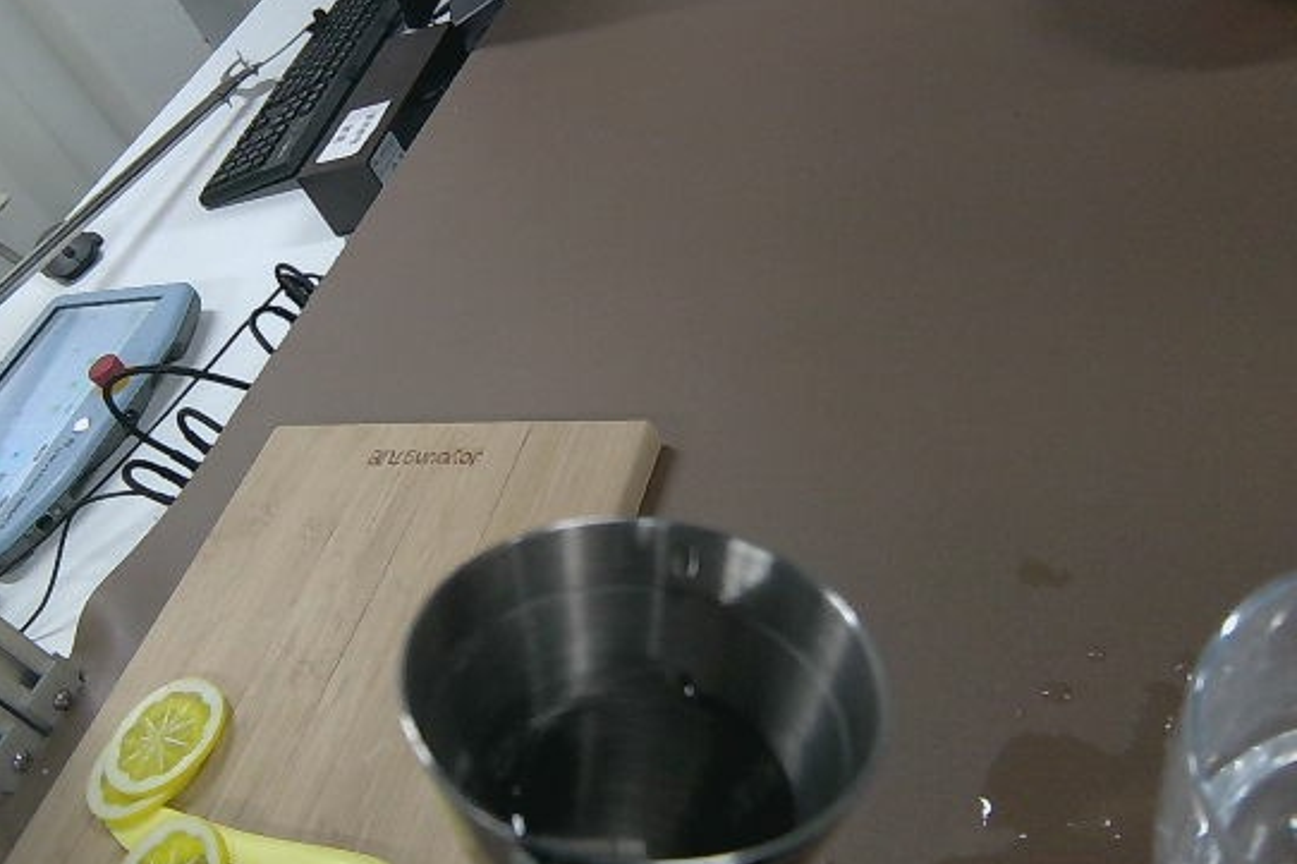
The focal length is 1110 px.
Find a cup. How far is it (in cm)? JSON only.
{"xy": [644, 707], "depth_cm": 25.1}
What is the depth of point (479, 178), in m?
0.77
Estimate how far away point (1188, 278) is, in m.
0.45
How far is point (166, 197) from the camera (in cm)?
128.0
